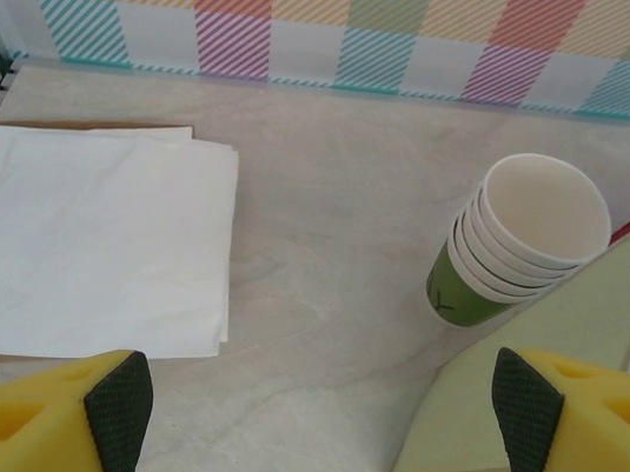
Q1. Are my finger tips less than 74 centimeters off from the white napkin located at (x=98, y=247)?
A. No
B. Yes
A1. B

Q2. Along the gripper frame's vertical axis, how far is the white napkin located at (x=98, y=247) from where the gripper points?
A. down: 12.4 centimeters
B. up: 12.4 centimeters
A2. A

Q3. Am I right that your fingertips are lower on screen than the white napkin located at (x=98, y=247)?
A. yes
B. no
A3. A

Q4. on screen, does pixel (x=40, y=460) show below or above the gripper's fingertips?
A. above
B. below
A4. B

